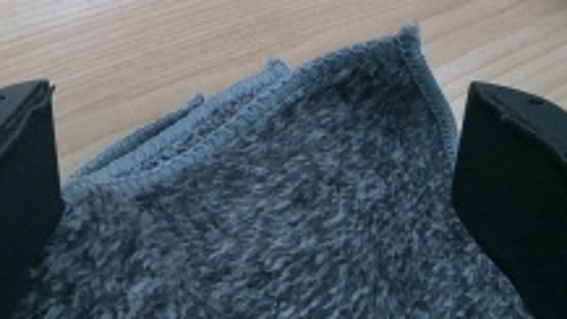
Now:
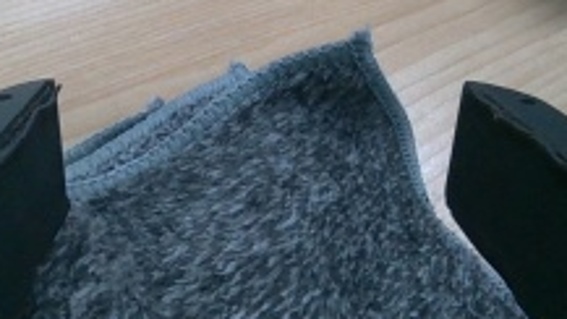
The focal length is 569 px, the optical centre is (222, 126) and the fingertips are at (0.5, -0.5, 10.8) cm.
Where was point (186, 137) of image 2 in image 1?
[230, 133]
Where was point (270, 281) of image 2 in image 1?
[318, 278]
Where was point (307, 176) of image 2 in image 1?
[353, 173]
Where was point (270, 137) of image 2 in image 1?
[314, 134]
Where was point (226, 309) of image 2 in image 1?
[274, 306]
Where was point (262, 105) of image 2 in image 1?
[306, 102]
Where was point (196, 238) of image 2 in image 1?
[242, 234]
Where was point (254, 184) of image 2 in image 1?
[300, 181]
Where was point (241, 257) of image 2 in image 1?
[288, 254]
